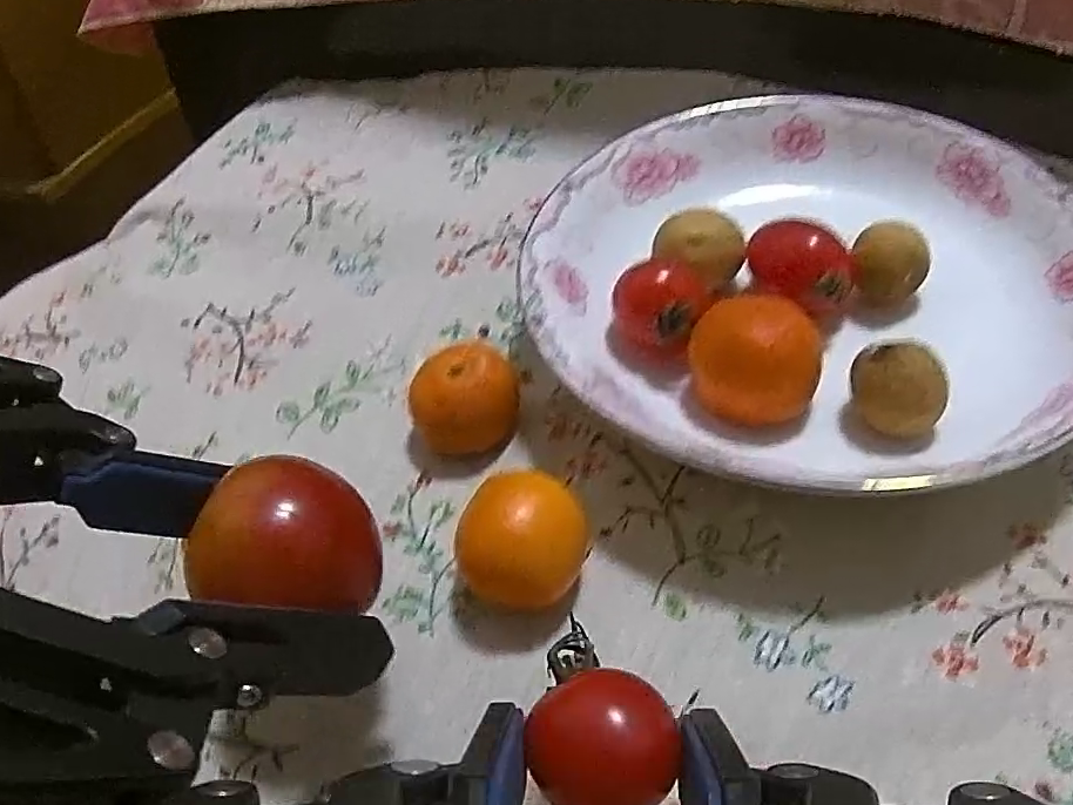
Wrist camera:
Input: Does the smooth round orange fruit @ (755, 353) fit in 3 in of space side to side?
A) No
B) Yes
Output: B
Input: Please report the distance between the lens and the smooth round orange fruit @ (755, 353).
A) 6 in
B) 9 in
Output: B
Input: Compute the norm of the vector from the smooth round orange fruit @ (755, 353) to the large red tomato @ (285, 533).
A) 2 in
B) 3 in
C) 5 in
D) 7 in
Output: C
